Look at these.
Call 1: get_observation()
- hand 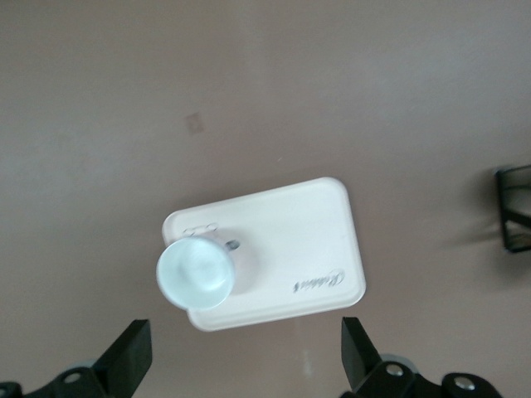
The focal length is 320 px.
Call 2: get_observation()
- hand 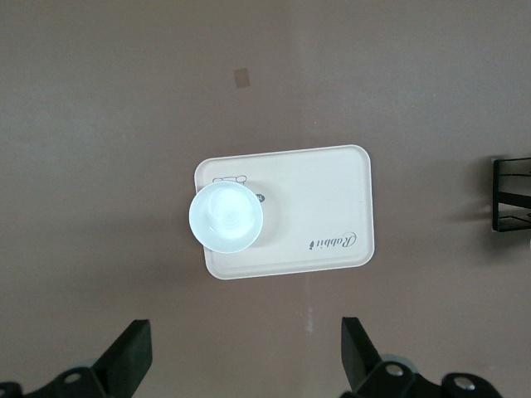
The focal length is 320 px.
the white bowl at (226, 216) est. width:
12 centimetres
